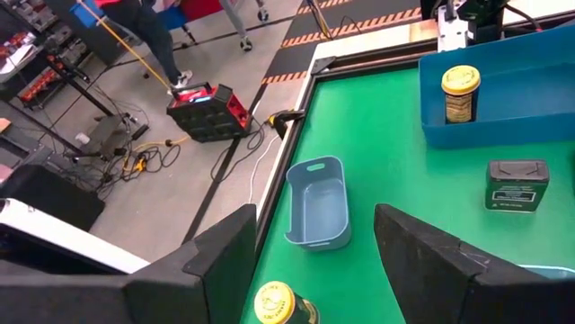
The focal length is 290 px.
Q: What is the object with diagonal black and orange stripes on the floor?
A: It appears to be hazard-striped floor marking.
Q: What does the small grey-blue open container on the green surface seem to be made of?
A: It seems to be made of plastic.
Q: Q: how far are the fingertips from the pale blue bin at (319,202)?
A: 42 cm
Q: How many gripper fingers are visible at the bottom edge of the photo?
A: Two gripper fingers are visible.
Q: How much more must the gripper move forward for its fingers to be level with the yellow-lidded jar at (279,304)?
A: 17 cm
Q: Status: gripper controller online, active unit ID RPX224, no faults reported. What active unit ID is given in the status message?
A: The active unit ID is RPX224.
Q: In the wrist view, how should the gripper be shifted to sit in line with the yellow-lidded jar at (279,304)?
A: Left: 2 cm; down: 21 cm
